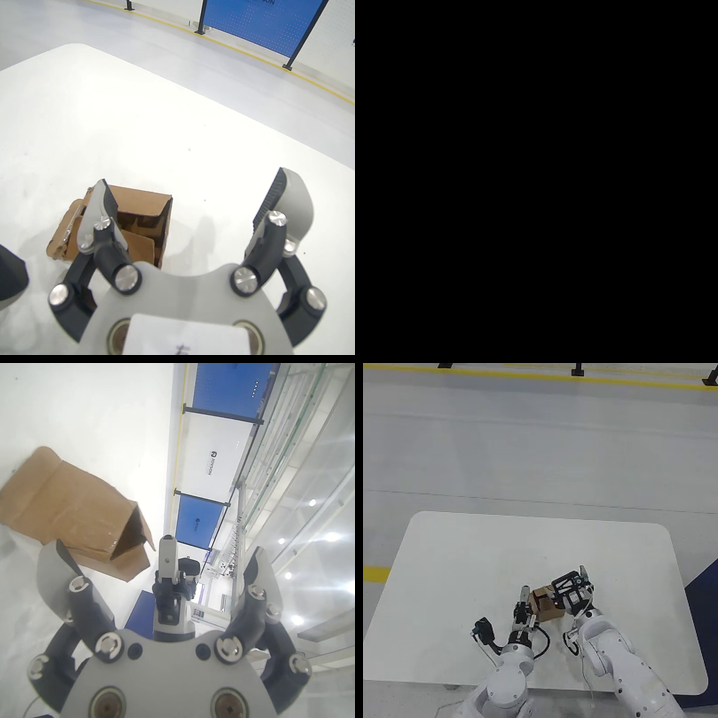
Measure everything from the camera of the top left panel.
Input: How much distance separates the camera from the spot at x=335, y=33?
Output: approximately 1627 mm
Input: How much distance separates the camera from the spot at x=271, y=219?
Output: approximately 75 mm
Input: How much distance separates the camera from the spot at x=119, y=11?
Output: approximately 2515 mm
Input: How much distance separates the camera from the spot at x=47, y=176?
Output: approximately 247 mm
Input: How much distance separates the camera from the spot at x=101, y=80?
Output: approximately 388 mm
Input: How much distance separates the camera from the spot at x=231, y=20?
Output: approximately 2110 mm
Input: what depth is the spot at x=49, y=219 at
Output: approximately 218 mm
